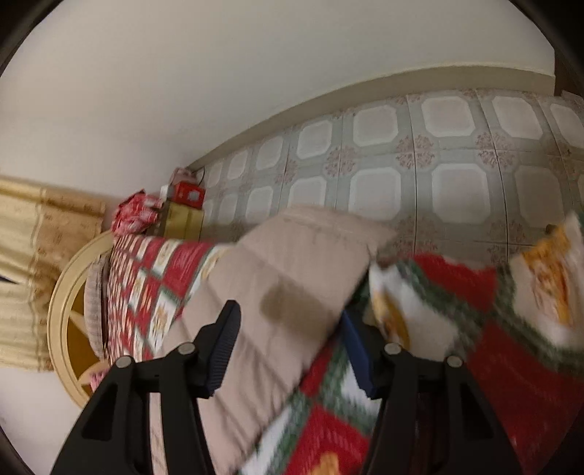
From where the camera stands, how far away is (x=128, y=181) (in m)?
1.276

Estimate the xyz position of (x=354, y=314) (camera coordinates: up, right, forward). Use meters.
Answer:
(-0.037, 0.033, 0.107)

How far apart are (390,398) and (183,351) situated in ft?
0.243

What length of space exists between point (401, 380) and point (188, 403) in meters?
0.066

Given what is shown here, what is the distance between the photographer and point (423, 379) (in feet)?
0.195

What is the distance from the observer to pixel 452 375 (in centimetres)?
5.4

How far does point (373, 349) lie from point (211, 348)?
64mm

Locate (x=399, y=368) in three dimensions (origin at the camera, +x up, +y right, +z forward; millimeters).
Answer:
(-44, 38, 62)

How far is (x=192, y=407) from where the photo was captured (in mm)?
48

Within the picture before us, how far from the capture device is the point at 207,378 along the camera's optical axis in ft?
0.214

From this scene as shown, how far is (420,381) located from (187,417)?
3.05 inches

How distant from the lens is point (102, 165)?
1.136 metres

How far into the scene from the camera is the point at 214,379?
7.1 cm

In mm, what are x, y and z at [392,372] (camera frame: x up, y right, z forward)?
(-47, 37, 64)

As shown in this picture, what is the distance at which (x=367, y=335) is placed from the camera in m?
0.088

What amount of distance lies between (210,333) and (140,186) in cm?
167.4

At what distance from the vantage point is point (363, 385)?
0.071 meters
